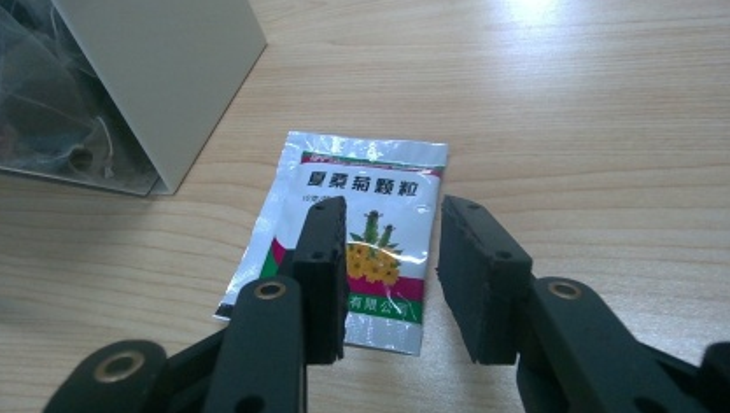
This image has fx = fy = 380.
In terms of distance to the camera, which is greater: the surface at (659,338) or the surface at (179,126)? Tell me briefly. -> Probably the surface at (179,126).
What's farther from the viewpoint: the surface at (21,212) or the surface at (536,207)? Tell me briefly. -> Farther: the surface at (21,212)
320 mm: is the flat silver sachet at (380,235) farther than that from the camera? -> no
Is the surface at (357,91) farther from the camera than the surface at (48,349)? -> yes
